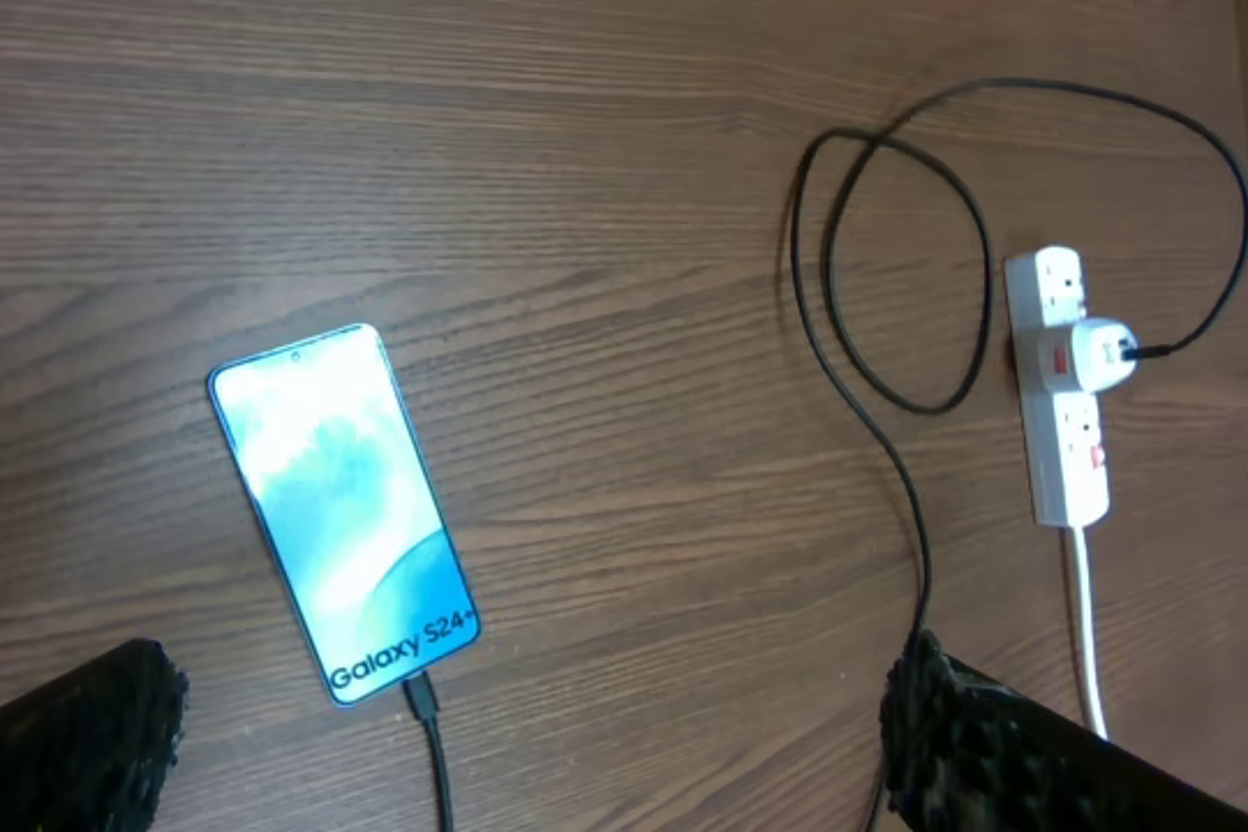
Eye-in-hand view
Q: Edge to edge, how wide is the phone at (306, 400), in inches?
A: 2.9 inches
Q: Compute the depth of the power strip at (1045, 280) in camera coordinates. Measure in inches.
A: 21.2 inches
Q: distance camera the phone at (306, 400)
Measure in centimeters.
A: 32.5 centimeters
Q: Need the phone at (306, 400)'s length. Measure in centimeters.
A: 15.7 centimeters
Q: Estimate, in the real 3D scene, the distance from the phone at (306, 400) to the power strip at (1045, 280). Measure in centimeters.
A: 52.1 centimeters
